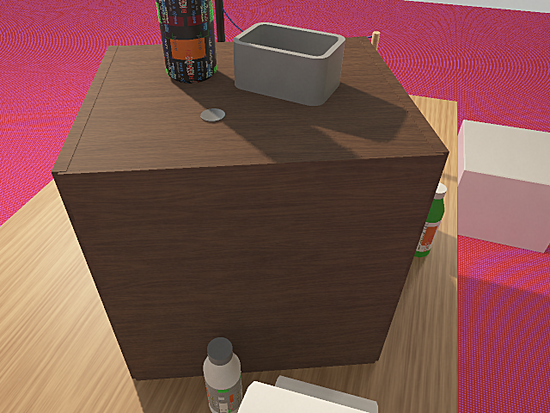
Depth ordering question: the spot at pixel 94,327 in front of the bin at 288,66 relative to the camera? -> nope
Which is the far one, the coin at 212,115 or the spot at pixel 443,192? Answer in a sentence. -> It's the spot at pixel 443,192.
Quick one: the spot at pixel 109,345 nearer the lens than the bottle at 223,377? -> nope
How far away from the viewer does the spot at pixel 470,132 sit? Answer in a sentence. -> It's roughly 1959 mm from the lens.
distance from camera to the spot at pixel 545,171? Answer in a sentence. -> The depth is 1749 mm.
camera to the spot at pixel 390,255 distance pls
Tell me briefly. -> Approximately 501 mm.
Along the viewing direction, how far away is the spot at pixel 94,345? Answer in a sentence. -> It's roughly 666 mm from the lens.
